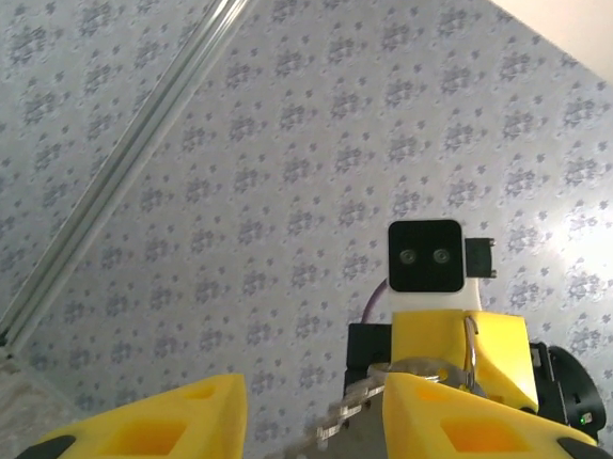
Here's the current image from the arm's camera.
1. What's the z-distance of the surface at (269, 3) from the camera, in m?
0.69 m
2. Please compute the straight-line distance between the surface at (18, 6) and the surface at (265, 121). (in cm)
36 cm
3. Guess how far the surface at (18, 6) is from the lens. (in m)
0.42 m
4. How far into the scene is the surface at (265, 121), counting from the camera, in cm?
70 cm
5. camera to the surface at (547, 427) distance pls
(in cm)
7 cm
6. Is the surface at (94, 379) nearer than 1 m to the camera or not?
Yes
